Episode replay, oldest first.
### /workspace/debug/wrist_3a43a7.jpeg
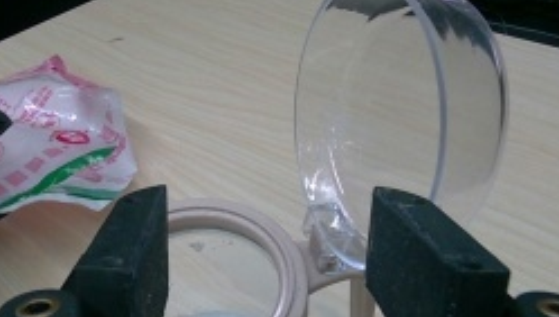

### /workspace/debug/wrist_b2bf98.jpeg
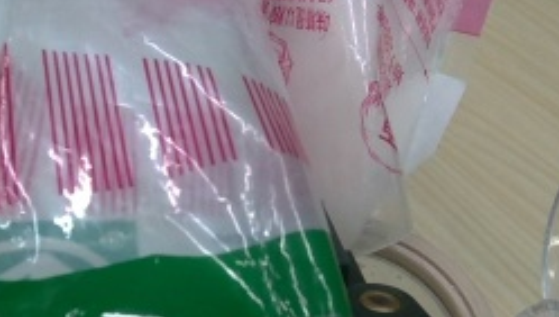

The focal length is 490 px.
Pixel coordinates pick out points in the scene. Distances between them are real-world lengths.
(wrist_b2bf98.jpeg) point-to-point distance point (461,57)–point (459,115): 0.063 meters
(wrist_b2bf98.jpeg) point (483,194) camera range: 0.289 meters
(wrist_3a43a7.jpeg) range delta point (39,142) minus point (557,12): -1.588 meters
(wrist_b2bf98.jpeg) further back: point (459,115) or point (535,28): point (535,28)
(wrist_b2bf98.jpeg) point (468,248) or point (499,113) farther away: point (499,113)
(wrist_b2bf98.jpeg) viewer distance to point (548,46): 0.390 meters
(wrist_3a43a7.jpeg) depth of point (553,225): 0.307 meters
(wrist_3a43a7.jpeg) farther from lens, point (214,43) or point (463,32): point (214,43)
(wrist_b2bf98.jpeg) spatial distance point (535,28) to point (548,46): 0.023 meters
